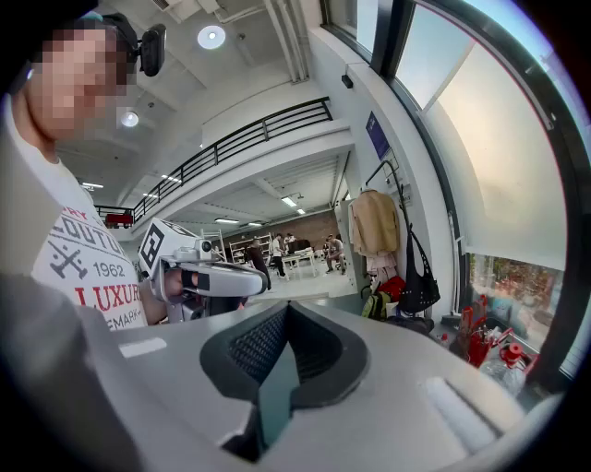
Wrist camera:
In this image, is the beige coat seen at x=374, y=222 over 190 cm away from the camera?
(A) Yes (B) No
B
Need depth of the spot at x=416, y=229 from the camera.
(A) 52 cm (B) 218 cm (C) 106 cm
C
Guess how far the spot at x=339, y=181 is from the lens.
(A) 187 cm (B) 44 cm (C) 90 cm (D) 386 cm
D
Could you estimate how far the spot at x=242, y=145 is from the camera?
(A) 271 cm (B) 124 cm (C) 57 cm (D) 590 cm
A
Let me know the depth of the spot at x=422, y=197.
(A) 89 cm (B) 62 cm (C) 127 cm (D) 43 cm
A
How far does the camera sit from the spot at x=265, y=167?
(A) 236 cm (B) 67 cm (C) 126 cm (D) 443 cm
A
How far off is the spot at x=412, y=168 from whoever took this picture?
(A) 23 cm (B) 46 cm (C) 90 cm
C
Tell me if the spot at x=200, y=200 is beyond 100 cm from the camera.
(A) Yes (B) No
A
